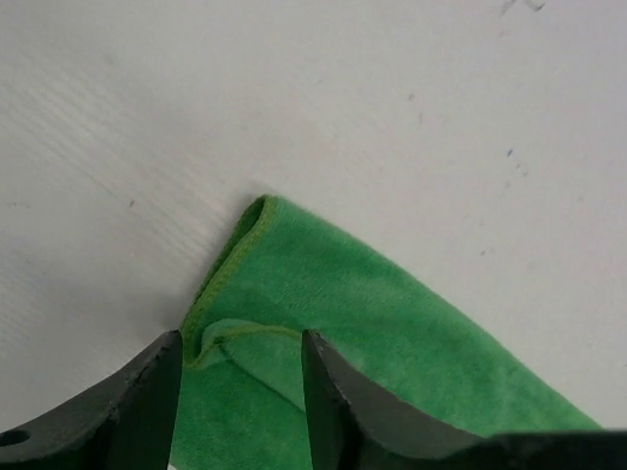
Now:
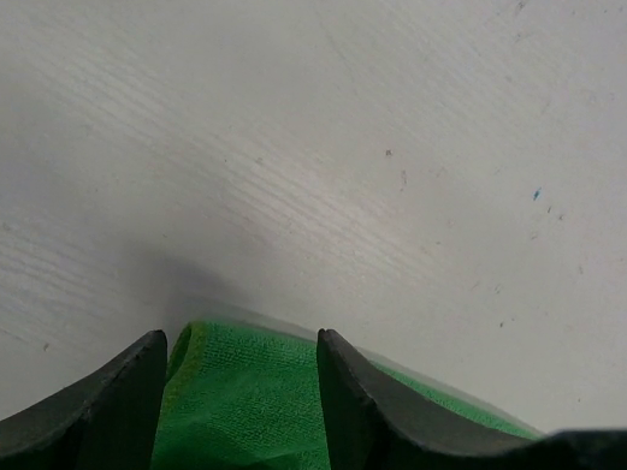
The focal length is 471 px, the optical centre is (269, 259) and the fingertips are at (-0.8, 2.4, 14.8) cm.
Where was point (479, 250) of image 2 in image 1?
[469, 188]
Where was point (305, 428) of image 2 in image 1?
[341, 303]
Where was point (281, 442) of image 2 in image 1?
[322, 313]
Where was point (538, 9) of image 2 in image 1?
[514, 16]
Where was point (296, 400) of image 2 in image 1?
[333, 282]
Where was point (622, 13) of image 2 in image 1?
[568, 30]
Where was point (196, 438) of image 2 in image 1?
[252, 303]
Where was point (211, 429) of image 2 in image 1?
[263, 297]
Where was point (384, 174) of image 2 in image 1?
[406, 114]
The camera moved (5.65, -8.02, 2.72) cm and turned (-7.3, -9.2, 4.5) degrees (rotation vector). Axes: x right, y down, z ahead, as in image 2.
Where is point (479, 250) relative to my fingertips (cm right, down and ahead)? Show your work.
Same point in image 1: (469, 188)
Lens distortion: small
With the camera's turn undone = (469, 188) rotated by (7.3, 9.2, -4.5) degrees = (564, 95)
Shift in y = 95 - 250 = -155 px
Pixels from centre = 95 - 259 = -164 px
Depth = (focal length * move down - pixels from centre * move ahead) / shift = (471 * (-8.02) - (-164) * 2.72) / (-155) = (-3777.42 - (-446.08)) / (-155) = -3331.34 / (-155) = 21.5 cm
Right of the camera = (x - centre x) * depth / focal length = (479 - 269) * 21.5 / 471 = 9.6 cm
Down from the camera = (y - centre y) * depth / focal length = (250 - 259) * 21.5 / 471 = -0.4 cm
Offset = (right, down, depth) - fingertips = (9.6, -0.4, 21.5) - (-0.8, 2.4, 14.8) = (10.4, -2.8, 6.7) cm
Between the fingers? no
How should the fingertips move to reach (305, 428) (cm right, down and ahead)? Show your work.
Same point in image 1: (341, 303)
Lens distortion: small
With the camera's turn undone = (341, 303) rotated by (7.3, 9.2, -4.5) degrees = (422, 234)
Shift in y = 234 - 428 = -194 px
Pixels from centre = 234 - 259 = -25 px
Depth = (focal length * move down - pixels from centre * move ahead) / shift = (471 * (-8.02) - (-25) * 2.72) / (-194) = (-3777.42 - (-68)) / (-194) = -3709.42 / (-194) = 19.1 cm
Right of the camera = (x - centre x) * depth / focal length = (305 - 269) * 19.1 / 471 = 1.5 cm
Down from the camera = (y - centre y) * depth / focal length = (428 - 259) * 19.1 / 471 = 6.9 cm
Offset = (right, down, depth) - fingertips = (1.5, 6.9, 19.1) - (-0.8, 2.4, 14.8) = (2.3, 4.5, 4.3) cm
Between the fingers? no
